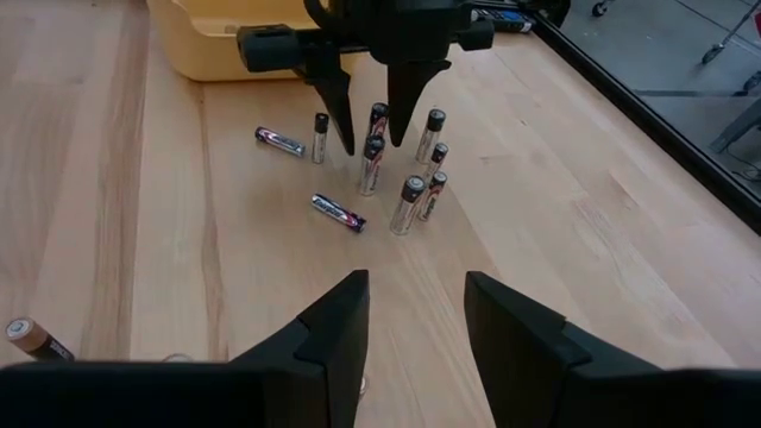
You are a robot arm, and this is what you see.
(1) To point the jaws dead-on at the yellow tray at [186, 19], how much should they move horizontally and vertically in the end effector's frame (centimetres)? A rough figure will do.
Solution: Shift 17 centimetres to the left and 10 centimetres up.
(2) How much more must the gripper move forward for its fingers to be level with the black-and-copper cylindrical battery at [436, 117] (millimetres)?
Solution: 220 millimetres in the pointing direction.
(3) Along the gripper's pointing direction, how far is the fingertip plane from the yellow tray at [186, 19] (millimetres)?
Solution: 249 millimetres along the approach axis.
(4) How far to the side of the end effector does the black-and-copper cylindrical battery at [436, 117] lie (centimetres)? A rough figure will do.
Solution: Approximately 3 centimetres to the right.
